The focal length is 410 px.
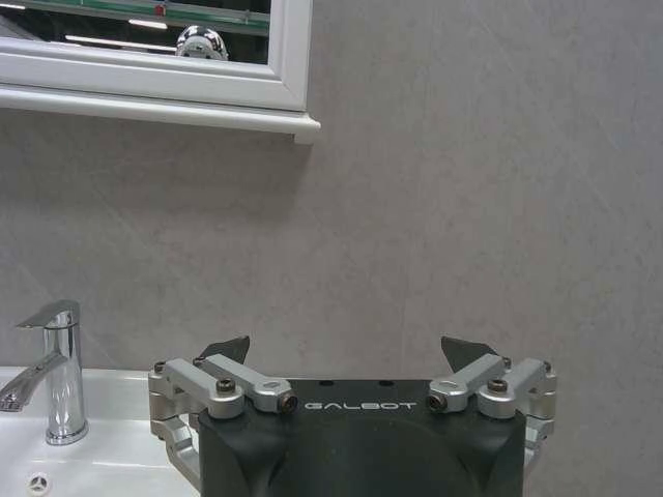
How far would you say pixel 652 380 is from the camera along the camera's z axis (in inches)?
27.80

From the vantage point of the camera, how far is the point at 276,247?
0.618 meters

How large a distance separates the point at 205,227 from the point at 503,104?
493 millimetres

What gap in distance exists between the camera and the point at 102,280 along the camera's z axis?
60.2 centimetres

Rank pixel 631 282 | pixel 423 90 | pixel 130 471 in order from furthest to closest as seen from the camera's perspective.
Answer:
pixel 631 282 → pixel 423 90 → pixel 130 471

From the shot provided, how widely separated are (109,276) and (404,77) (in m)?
0.532

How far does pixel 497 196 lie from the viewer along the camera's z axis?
2.094ft

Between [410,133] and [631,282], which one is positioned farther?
[631,282]

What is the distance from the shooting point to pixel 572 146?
0.639 meters

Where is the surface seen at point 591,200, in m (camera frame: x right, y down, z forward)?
(0.432, -0.083, 0.654)

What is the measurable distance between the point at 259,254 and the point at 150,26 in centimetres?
32.9

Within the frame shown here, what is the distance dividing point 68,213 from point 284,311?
0.347 metres

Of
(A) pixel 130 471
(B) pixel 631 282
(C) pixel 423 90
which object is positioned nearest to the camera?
(A) pixel 130 471

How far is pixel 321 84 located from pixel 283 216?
20.2cm

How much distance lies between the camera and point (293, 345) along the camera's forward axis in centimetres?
64.3

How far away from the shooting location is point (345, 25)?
58.0 cm

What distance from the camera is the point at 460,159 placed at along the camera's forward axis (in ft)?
2.048

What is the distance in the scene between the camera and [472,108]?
2.017 ft

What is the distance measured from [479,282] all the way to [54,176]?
662 millimetres

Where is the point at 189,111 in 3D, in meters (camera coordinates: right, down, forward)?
(-0.159, -0.163, 0.469)

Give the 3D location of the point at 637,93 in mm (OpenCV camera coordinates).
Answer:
(496, -251, 638)

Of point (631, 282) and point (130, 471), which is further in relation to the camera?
point (631, 282)
